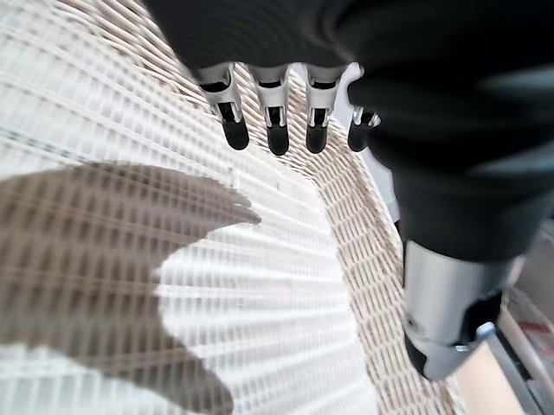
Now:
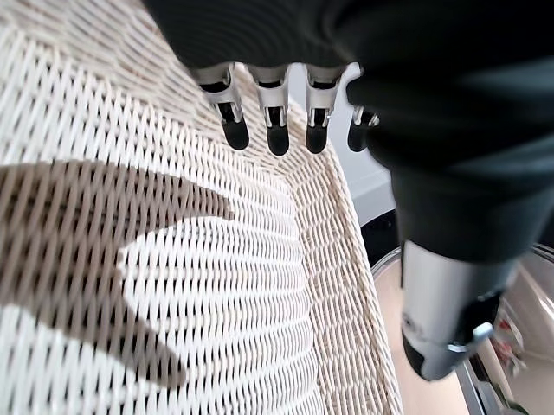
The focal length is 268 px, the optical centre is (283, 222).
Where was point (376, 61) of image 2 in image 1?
on the gripper
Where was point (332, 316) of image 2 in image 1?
[375, 303]
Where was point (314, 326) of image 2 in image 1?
[357, 316]
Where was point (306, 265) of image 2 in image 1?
[342, 259]
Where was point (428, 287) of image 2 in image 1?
on the gripper
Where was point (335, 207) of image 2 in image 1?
[364, 200]
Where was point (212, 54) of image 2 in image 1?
on the gripper
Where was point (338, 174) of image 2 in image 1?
[363, 170]
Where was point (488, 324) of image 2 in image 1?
on the gripper
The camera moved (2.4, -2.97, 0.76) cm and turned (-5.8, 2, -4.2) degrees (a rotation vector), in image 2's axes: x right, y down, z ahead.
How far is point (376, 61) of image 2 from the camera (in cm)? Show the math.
In image 1: it moves with the camera, so can't triangulate
Estimated depth ≈ 5.2 cm
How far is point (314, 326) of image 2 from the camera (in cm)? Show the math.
In image 1: (357, 316)
Lens distortion: small
With the camera's turn undone = (357, 316) rotated by (5.8, -2, 4.2) degrees = (339, 290)
Shift in y = 290 - 326 = -36 px
Pixels from centre = 290 - 222 = 68 px
Depth = (focal length · move down - pixels from centre · move ahead) / shift = (268 · (-2.97) - 68 · 0.76) / (-36) = (-795.96 - 51.68) / (-36) = -847.64 / (-36) = 23.5 cm
